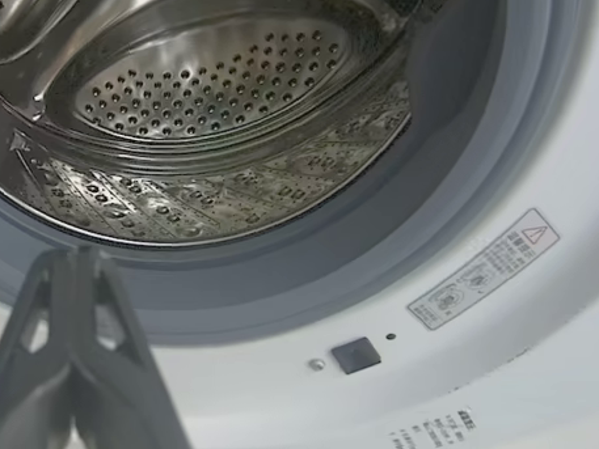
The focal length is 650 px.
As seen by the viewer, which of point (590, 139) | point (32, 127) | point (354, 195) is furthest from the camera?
point (32, 127)

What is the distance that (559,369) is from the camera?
411 mm

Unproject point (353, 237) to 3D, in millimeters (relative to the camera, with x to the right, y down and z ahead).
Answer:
(27, 8, 391)

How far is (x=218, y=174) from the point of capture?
732 millimetres

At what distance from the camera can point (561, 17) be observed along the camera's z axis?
1.018 ft

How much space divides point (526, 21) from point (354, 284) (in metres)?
0.15

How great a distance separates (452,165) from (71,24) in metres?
0.45

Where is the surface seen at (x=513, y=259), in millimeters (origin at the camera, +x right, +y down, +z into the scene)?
(105, 19, 387)

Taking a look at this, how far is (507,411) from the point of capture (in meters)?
0.43

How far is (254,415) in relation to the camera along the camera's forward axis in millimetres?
431

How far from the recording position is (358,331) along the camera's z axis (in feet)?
1.34

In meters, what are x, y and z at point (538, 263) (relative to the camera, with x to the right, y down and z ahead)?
(0.118, 0.021, 0.390)

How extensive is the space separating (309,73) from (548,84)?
0.42 m

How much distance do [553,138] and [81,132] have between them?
51.0 cm

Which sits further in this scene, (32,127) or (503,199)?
(32,127)

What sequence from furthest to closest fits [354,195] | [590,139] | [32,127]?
[32,127]
[354,195]
[590,139]

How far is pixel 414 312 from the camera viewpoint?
1.317ft

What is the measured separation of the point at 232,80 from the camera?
71.4cm

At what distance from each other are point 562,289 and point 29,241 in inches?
11.63

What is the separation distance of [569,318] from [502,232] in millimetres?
59

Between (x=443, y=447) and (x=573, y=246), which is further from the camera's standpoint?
(x=443, y=447)

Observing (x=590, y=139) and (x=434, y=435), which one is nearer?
(x=590, y=139)

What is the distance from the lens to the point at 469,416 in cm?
42.7
